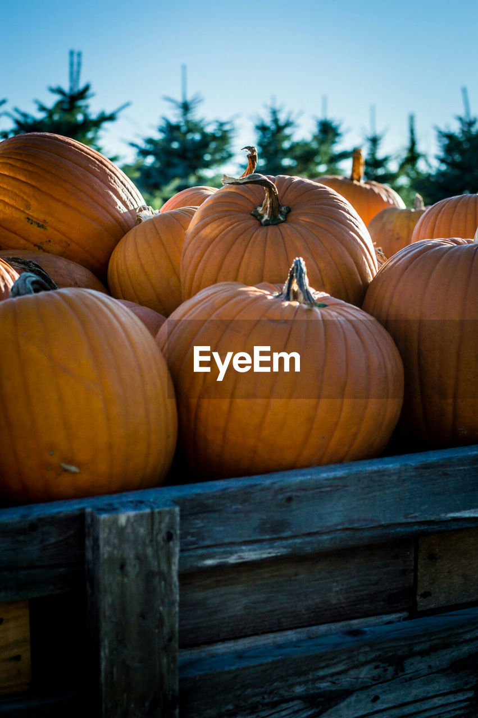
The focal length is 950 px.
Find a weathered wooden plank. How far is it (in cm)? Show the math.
Position in the image: (295, 592)
Edges: (181, 612), (412, 573)
Size in the image = √((412 − 181)² + (612 − 573)²) = 234 px
Physical size ≈ 26.8 cm
Distance from the camera = focal length × physical size / size in the image = 950 × 26.8 / 234 = 108.8 cm
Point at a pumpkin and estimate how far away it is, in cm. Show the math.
Position in the image: (280, 399)
Edges: (169, 367), (400, 392)
Size in the image = √((400 − 169)² + (392 − 367)²) = 232 px
Physical size ≈ 29.3 cm
Distance from the camera = focal length × physical size / size in the image = 950 × 29.3 / 232 = 120.0 cm
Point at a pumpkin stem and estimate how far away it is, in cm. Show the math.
Position in the image: (269, 201)
Edges: (226, 174), (285, 221)
Size in the image = √((285 − 226)² + (221 − 174)²) = 75 px
Physical size ≈ 11.1 cm
Distance from the camera = focal length × physical size / size in the image = 950 × 11.1 / 75 = 140.6 cm
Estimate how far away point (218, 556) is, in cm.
101.9
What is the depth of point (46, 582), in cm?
96.6
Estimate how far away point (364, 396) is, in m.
1.205
